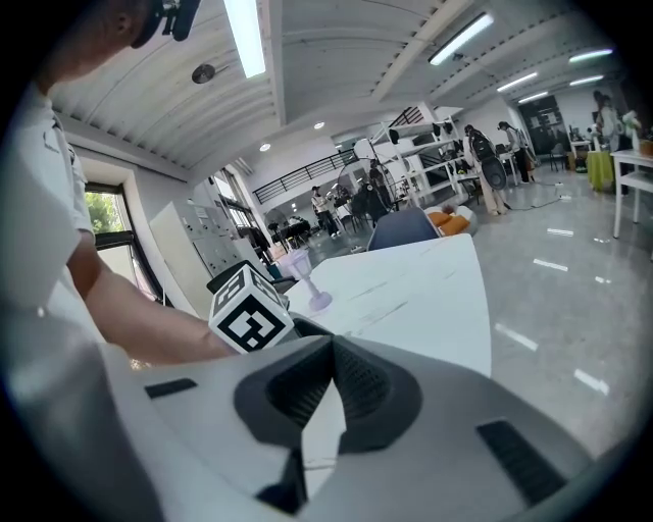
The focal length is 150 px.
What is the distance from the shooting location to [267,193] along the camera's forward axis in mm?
4328

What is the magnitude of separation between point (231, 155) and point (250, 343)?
308.7cm

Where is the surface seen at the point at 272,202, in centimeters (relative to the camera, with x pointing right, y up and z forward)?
(-186.8, 176.6, 443.3)

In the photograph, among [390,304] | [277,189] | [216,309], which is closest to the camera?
[216,309]

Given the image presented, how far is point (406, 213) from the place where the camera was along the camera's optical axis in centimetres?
82.9

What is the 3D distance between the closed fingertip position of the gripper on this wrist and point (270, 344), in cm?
8.7

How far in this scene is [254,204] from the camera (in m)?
4.317

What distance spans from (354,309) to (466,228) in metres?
2.188

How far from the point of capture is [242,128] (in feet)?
6.204

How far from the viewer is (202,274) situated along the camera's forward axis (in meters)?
1.243

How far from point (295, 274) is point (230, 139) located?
119.31 inches

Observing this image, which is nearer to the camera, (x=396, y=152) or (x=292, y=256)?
(x=292, y=256)

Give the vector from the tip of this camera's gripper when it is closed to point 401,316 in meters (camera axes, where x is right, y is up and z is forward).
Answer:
(0.143, -0.061, 0.175)

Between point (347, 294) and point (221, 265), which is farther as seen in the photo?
point (221, 265)

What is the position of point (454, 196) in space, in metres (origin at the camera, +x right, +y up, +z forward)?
(3.103, 1.614, 3.172)

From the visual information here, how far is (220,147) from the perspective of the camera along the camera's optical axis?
1.918 metres

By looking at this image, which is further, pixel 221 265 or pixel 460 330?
pixel 221 265

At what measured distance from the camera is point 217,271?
137.8 centimetres

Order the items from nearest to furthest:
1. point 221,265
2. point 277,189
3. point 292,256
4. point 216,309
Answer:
point 216,309, point 292,256, point 221,265, point 277,189

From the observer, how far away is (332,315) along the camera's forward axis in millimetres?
392

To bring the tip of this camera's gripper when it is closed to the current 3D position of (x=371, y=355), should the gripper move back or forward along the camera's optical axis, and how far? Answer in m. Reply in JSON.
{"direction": "back", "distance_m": 0.033}

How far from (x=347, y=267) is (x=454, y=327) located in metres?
0.478

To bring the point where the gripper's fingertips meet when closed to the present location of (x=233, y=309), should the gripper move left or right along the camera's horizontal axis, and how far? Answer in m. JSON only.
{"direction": "left", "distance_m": 0.094}

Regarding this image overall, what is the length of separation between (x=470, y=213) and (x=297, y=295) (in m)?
2.421

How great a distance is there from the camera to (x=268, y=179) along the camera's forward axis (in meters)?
4.225

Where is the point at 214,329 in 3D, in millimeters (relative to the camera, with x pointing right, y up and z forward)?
(-123, -74, 128)

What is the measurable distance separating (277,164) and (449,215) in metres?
4.643
